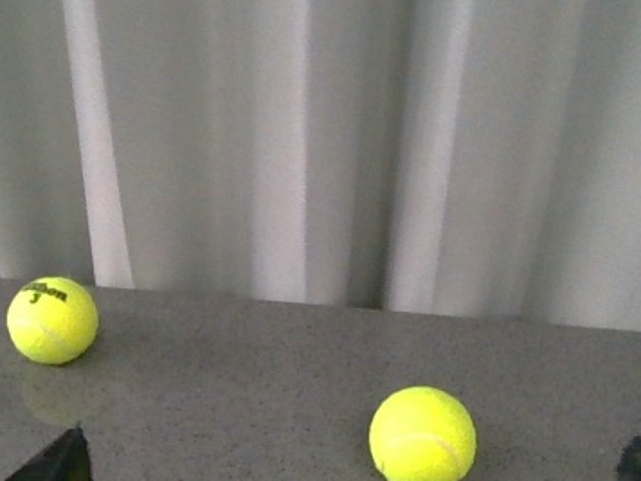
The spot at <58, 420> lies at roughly 50.6 centimeters from the camera.
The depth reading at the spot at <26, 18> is 60.3 centimeters.
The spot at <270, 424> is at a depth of 51.7 centimeters.
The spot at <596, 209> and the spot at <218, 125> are 33.6 centimeters apart.
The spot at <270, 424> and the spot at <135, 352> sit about 14.4 centimeters from each other.
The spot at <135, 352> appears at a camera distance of 58.8 centimeters.
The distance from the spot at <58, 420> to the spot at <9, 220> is 25.0 centimeters.
